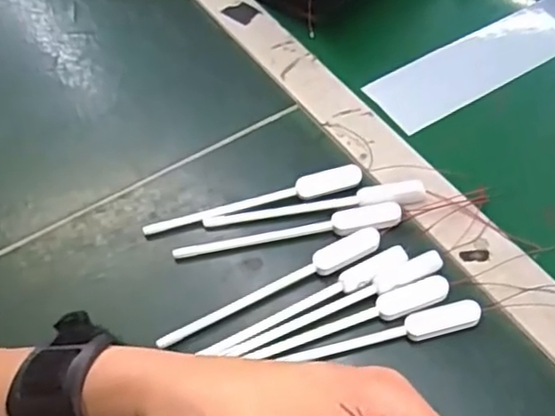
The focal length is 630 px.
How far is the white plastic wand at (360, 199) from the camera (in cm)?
41.3
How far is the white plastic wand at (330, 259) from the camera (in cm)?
37.9
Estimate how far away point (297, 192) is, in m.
0.414
